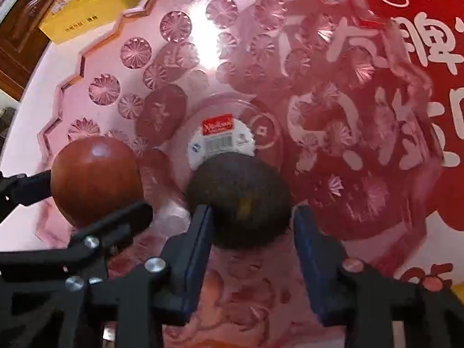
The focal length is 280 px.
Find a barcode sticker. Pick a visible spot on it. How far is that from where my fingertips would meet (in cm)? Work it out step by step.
Where the fingertips would meet: at (256, 217), depth ≈ 12.9 cm
Barcode sticker: at (221, 137), depth ≈ 21.3 cm
Forward = object depth − fingertip depth = 21.3 − 12.9 = 8.4 cm
Right of the fingertips ≈ -2.6 cm
Down from the fingertips ≈ -3.9 cm
Total distance = √(forward² + right² + down²) = √(8.4² + (-2.6)² + (-3.9)²) = 9.6 cm
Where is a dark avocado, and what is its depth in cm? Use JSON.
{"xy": [239, 200], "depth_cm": 14.8}
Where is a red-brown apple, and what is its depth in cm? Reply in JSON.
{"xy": [97, 177], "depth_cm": 13.5}
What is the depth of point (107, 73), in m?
0.214
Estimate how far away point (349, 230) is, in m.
0.169
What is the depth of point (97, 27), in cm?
33.9
